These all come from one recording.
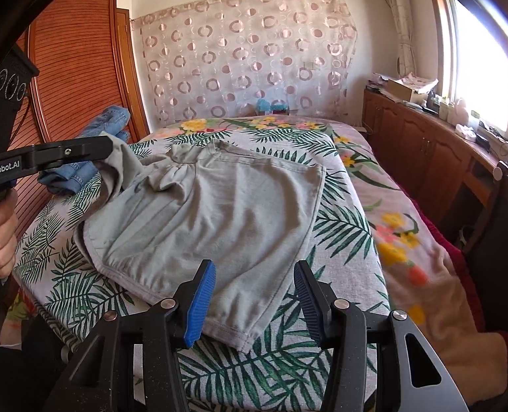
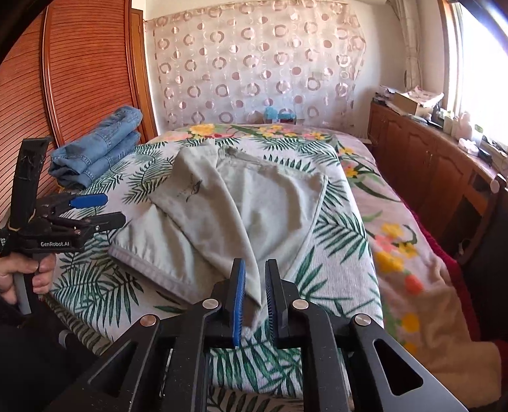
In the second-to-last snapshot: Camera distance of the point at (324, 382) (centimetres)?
9.6 cm

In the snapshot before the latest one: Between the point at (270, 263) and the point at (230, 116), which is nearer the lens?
the point at (270, 263)

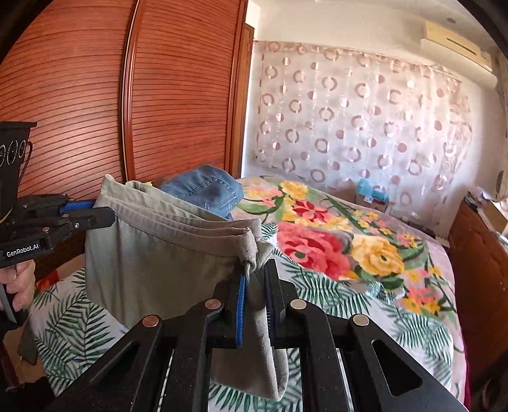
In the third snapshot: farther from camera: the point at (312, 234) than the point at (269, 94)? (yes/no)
no

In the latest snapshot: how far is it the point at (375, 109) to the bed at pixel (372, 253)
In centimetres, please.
133.4 cm

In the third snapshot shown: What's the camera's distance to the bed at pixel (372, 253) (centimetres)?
83.3 cm

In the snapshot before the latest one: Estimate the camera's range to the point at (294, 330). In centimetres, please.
6.4 cm

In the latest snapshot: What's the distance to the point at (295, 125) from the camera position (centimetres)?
189.6 cm

